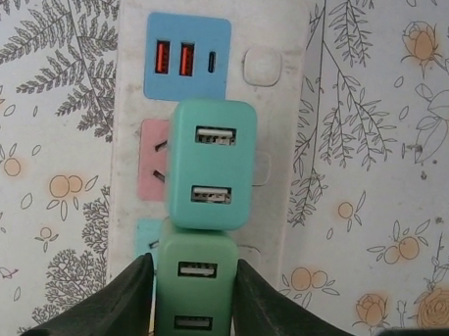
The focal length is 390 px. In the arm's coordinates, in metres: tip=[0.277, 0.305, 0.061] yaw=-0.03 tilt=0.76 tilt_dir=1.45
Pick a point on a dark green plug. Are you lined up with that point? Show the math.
Dark green plug: pixel (195, 292)
Going straight down, the gripper lands at: (190, 266)
Error right in the image ≈ 0.000 m
Error up in the image ≈ -0.003 m
Image right, in the arm's axes = (cos(yaw), sin(yaw)) = (cos(-0.03), sin(-0.03)) = (1.000, -0.030)
Image up, in the arm's axes = (-sin(yaw), cos(yaw)) = (0.030, 1.000)
Move = error right * image right + error up * image up = 0.000 * (1.000, -0.030) + (-0.003) * (0.030, 1.000) = (0.000, -0.003) m
Goal = tip + move = (0.277, 0.305) + (0.000, -0.003) = (0.277, 0.302) m
Length of the move = sqrt(0.000^2 + (-0.003)^2) = 0.003 m
Lined up (within 0.02 m)? 0.003 < 0.02, so yes
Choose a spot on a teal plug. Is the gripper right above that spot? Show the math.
Teal plug: pixel (213, 164)
Going straight down, the gripper lands at: (190, 266)
Error right in the image ≈ 0.005 m
Error up in the image ≈ 0.038 m
Image right, in the arm's axes = (cos(yaw), sin(yaw)) = (cos(-0.03), sin(-0.03)) = (1.000, -0.030)
Image up, in the arm's axes = (-sin(yaw), cos(yaw)) = (0.030, 1.000)
Move = error right * image right + error up * image up = 0.005 * (1.000, -0.030) + 0.038 * (0.030, 1.000) = (0.006, 0.038) m
Goal = tip + move = (0.277, 0.305) + (0.006, 0.038) = (0.283, 0.343) m
Length of the move = sqrt(0.006^2 + 0.038^2) = 0.038 m
Lined up (within 0.02 m)? 0.038 >= 0.02, so no
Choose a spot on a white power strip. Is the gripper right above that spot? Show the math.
White power strip: pixel (283, 120)
Going straight down, the gripper lands at: (190, 266)
Error right in the image ≈ 0.040 m
Error up in the image ≈ 0.058 m
Image right, in the arm's axes = (cos(yaw), sin(yaw)) = (cos(-0.03), sin(-0.03)) = (1.000, -0.030)
Image up, in the arm's axes = (-sin(yaw), cos(yaw)) = (0.030, 1.000)
Move = error right * image right + error up * image up = 0.040 * (1.000, -0.030) + 0.058 * (0.030, 1.000) = (0.042, 0.057) m
Goal = tip + move = (0.277, 0.305) + (0.042, 0.057) = (0.319, 0.362) m
Length of the move = sqrt(0.042^2 + 0.057^2) = 0.071 m
Lined up (within 0.02 m)? 0.071 >= 0.02, so no
